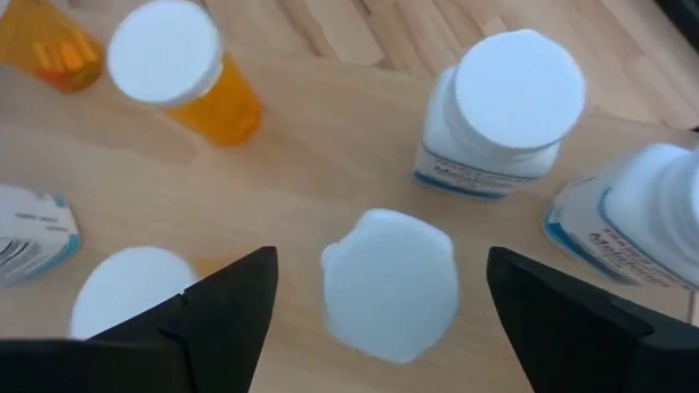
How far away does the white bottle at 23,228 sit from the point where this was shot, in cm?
Roughly 17.2 centimeters.
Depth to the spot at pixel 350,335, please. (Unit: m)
Roughly 0.106 meters.
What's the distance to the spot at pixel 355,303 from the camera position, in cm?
Roughly 10.7 centimeters.
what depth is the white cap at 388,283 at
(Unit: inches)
Roughly 4.2 inches.
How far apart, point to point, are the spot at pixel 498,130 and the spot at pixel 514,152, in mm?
Roughly 9 millimeters.
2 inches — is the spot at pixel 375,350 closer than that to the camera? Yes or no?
No.
